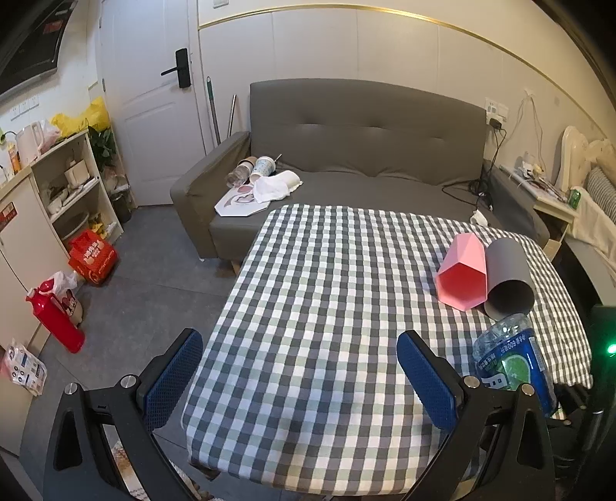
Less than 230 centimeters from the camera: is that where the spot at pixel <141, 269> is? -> Yep.
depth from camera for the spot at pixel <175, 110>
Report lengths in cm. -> 104.1 centimeters.
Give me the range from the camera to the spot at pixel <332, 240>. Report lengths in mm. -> 332 millimeters.
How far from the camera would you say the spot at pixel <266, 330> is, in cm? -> 23.1 centimeters.
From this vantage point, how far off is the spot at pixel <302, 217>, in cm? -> 37.7 centimeters.
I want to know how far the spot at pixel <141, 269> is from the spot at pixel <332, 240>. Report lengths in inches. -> 45.4 inches.
